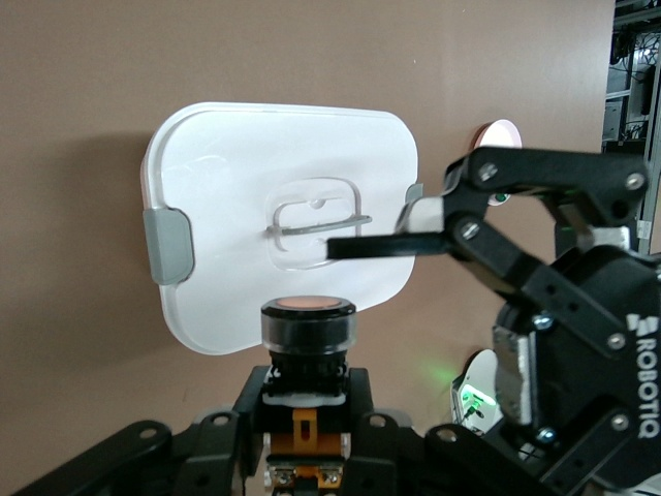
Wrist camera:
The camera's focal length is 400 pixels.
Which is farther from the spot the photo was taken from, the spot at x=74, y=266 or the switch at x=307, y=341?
spot at x=74, y=266
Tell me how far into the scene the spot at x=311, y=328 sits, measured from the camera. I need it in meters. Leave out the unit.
0.134
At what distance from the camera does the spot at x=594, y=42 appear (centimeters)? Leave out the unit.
108.0
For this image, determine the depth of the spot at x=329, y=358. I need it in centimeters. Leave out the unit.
13.7
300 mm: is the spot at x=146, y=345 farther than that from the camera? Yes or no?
yes
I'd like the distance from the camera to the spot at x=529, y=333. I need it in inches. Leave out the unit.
5.6
